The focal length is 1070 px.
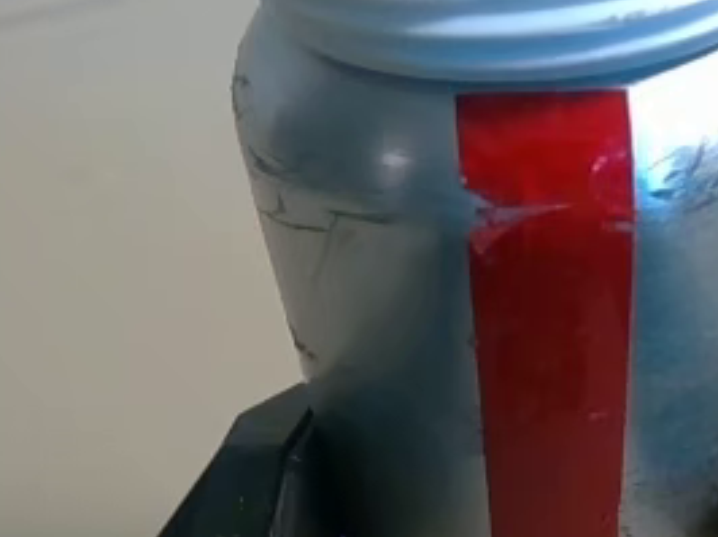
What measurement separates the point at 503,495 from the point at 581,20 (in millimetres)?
42

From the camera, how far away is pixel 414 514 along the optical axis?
98mm

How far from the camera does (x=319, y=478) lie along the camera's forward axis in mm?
105

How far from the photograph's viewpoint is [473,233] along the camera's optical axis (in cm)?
7.7

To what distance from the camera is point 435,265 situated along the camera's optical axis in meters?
0.080

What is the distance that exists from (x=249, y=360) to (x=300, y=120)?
0.167 m

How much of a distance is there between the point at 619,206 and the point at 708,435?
0.092 ft

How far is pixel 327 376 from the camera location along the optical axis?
0.096 metres

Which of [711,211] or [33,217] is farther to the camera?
[33,217]

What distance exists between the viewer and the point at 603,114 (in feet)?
0.246

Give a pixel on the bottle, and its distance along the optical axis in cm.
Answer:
(535,284), 7.8 cm

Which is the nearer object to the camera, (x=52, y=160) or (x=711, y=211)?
(x=711, y=211)

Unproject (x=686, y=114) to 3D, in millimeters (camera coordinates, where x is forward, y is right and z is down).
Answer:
(75, 23, -11)

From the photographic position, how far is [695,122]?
76mm

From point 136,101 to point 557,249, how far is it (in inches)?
10.07

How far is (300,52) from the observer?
0.270ft

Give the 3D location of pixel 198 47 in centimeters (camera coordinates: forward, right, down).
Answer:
(33.2, -4.7, -6.5)
